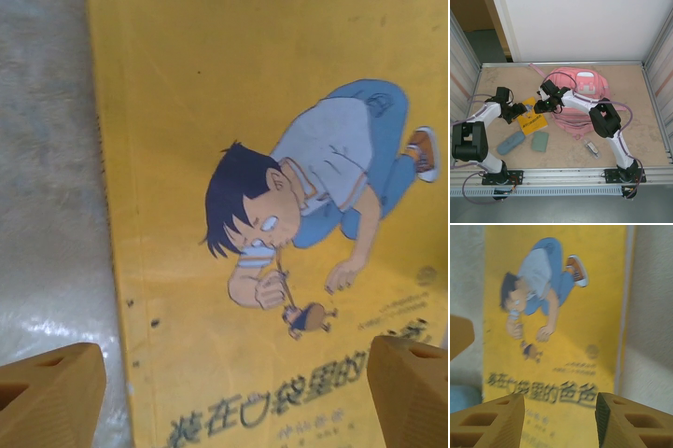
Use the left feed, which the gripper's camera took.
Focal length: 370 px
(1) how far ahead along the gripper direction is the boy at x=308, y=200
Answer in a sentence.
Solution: The gripper's remaining advance to be level with the boy at x=308, y=200 is 5.8 cm.
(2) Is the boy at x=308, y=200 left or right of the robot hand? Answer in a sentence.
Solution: Measured against the claw, the boy at x=308, y=200 lies right.
